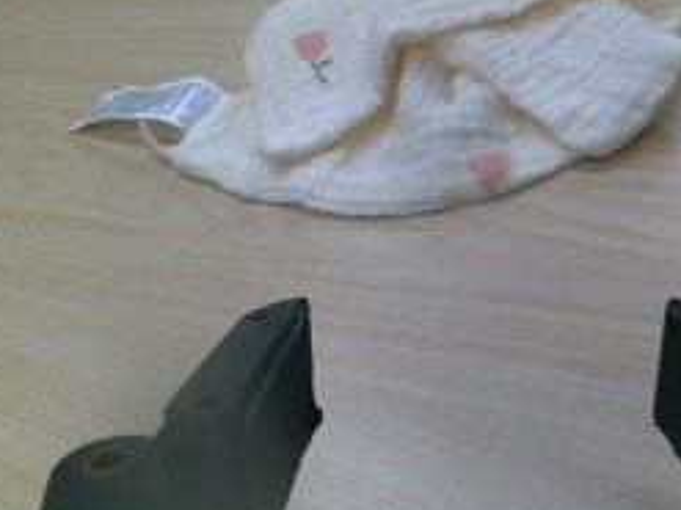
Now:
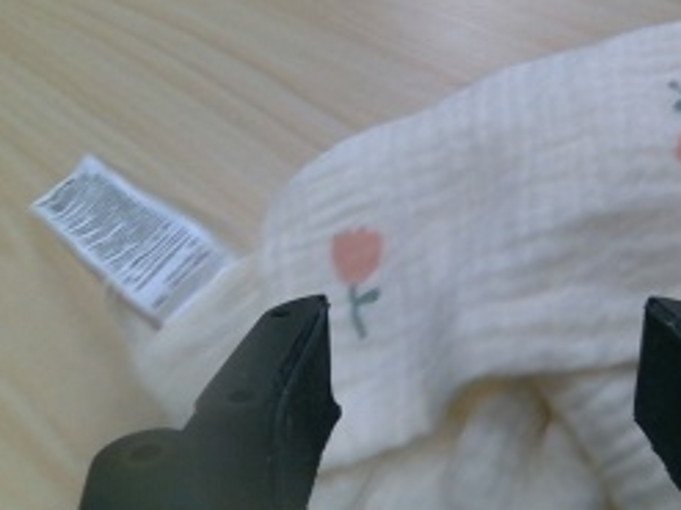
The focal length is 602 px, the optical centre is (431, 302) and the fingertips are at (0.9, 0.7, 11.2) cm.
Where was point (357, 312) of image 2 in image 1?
[318, 72]
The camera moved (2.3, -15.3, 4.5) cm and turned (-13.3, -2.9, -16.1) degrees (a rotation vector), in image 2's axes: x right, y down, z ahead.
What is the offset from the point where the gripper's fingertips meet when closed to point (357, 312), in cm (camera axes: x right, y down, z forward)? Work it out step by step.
Same point in image 1: (318, 72)
Lens distortion: small
Corrected for the turn = (318, 72) rotated by (13.3, 2.9, 16.1) degrees = (434, -126)
Shift in y = -126 - 312 = -438 px
Pixels from centre = -126 - 302 = -428 px
Depth = (focal length * move down - pixels from centre * move ahead) / shift = (602 * (-15.3) - (-428) * 4.5) / (-438) = (-9210.6 - (-1926)) / (-438) = -7284.6 / (-438) = 16.6 cm
Right of the camera = (x - centre x) * depth / focal length = (357 - 431) * 16.6 / 602 = -2.0 cm
Down from the camera = (y - centre y) * depth / focal length = (312 - 302) * 16.6 / 602 = 0.3 cm
From the fingertips = (right, down, depth) - fingertips = (-2.0, 0.3, 16.6) - (0.9, 0.7, 11.2) = (-2.9, -0.4, 5.4) cm
Between the fingers? no
